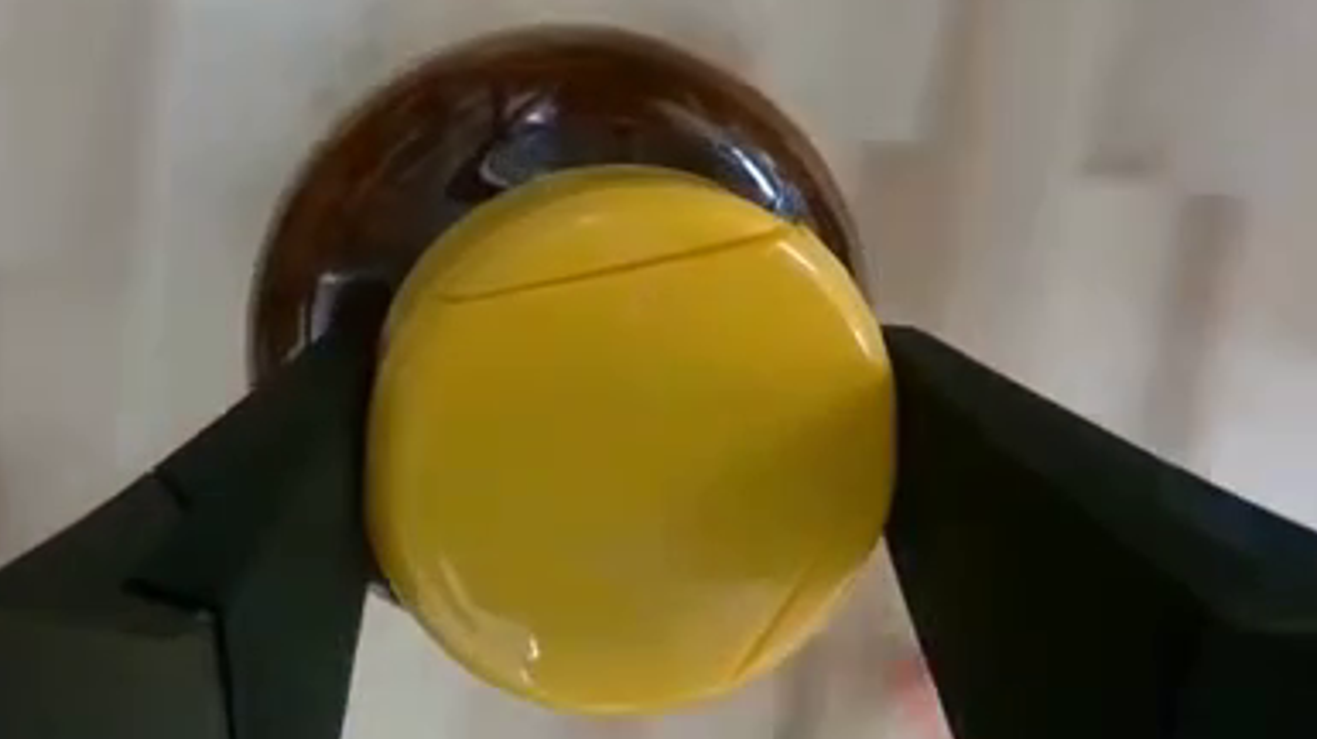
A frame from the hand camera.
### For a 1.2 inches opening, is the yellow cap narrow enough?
no

